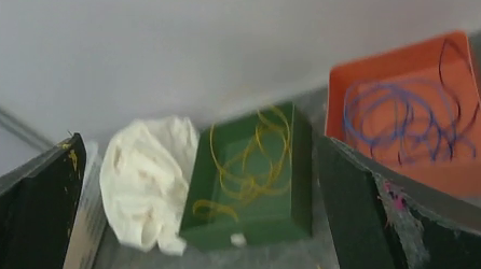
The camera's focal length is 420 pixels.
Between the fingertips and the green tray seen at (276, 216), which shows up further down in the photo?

In the photo, the green tray seen at (276, 216) appears further down.

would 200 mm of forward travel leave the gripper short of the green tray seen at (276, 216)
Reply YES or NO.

NO.

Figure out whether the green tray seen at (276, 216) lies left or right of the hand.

right

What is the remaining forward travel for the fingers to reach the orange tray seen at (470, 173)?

Around 0.125 m to go.

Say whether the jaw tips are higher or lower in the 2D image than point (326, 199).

In the 2D image, the jaw tips appear higher than point (326, 199).

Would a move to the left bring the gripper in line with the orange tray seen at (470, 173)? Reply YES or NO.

NO.

